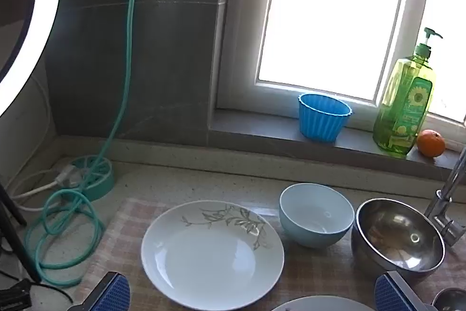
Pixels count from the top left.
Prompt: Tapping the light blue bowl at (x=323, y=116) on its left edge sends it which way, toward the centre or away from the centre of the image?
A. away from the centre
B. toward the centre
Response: A

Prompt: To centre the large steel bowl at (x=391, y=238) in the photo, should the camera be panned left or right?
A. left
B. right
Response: B

